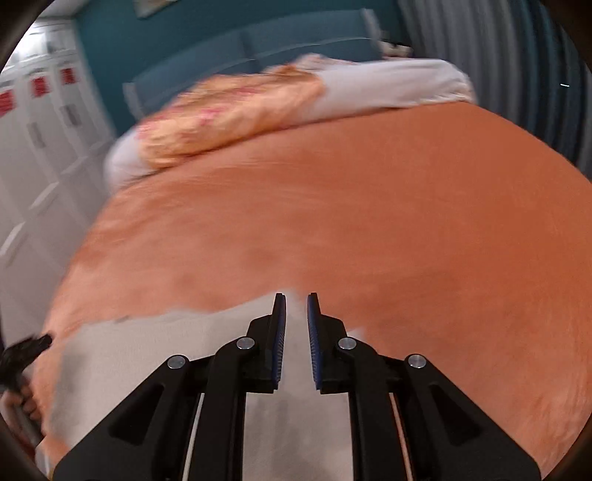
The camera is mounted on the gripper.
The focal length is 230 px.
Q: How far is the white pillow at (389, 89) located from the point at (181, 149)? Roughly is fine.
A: Approximately 78 cm.
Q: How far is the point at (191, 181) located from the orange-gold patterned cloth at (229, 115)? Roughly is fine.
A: Approximately 27 cm.
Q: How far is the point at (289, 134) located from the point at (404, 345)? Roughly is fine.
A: Approximately 63 cm.
